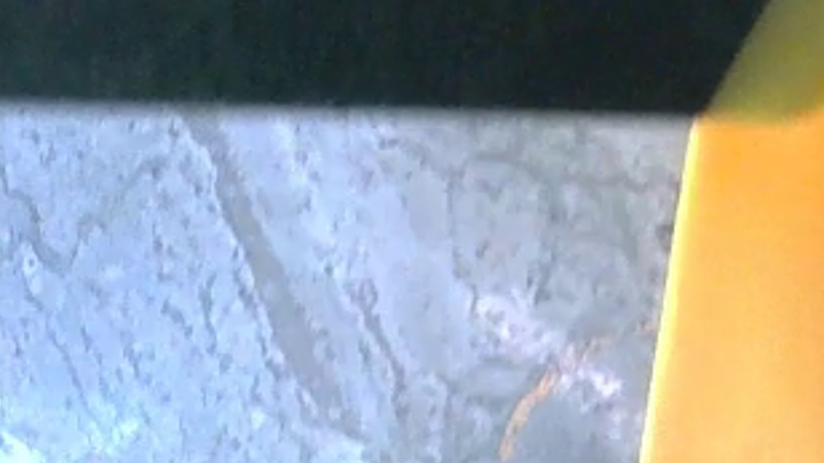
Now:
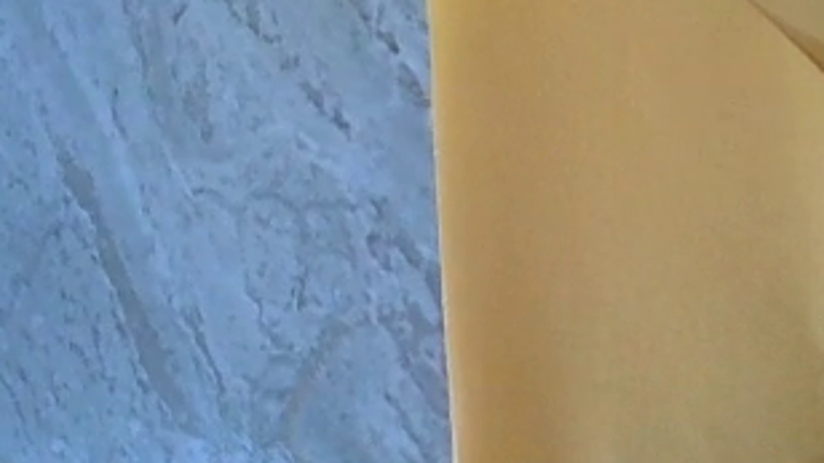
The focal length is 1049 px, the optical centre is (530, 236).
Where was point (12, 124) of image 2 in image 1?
hidden
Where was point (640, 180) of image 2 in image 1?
out of view
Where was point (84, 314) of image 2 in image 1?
[189, 273]
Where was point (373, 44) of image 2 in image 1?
out of view
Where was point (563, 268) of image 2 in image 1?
out of view
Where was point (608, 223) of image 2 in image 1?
out of view
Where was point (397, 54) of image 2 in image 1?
hidden
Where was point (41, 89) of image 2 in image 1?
out of view
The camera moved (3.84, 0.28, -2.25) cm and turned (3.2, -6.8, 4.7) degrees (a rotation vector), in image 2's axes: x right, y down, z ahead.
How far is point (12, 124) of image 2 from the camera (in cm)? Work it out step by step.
In image 1: hidden, so can't triangulate
Depth by eye ≈ 15.6 cm
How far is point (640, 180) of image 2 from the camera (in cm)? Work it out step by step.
In image 1: out of view, so can't triangulate
Depth by eye ≈ 8.7 cm
